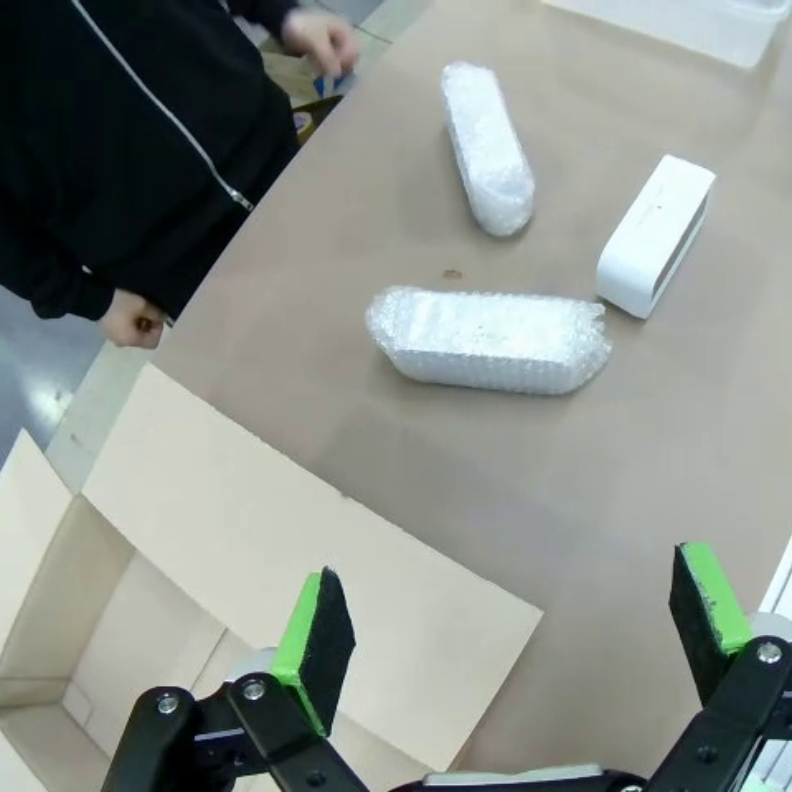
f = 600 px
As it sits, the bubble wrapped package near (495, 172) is 8.0 centimetres tall.
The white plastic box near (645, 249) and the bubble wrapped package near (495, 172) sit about 13.9 centimetres from each other.
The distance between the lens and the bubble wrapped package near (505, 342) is 42.0 centimetres.
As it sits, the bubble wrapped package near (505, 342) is 8.1 centimetres tall.
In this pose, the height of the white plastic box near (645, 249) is 7.2 centimetres.
